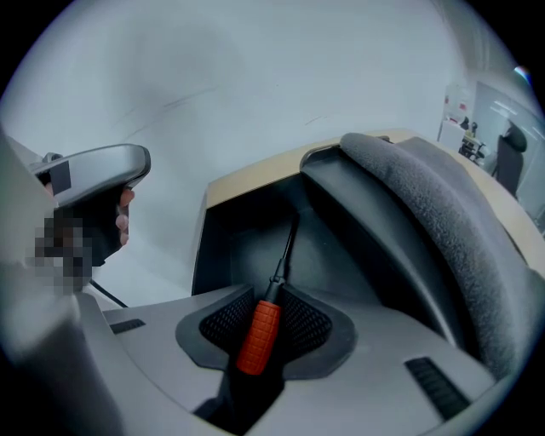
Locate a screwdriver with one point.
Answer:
(257, 336)

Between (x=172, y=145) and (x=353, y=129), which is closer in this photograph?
(x=172, y=145)

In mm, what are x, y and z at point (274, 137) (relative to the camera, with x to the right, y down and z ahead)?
(6, -221, 316)

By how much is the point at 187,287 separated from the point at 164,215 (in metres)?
0.304

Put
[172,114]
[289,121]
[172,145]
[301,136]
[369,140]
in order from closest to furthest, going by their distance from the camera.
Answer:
[369,140] → [172,114] → [172,145] → [289,121] → [301,136]

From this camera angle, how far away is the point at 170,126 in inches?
8.16

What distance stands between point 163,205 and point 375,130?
0.814 metres

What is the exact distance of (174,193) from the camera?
0.307m

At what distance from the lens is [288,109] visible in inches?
10.93

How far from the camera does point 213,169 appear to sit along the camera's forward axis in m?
0.313

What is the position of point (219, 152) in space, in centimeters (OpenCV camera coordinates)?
(-13.4, -16.9, 29.0)

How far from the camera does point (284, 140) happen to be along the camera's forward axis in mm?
332

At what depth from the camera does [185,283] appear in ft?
1.390

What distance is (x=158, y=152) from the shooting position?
22.9 cm

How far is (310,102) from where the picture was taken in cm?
27.9

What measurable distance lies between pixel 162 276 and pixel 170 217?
0.711ft

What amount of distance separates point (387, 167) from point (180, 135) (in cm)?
37.3

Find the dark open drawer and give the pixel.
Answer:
(248, 234)
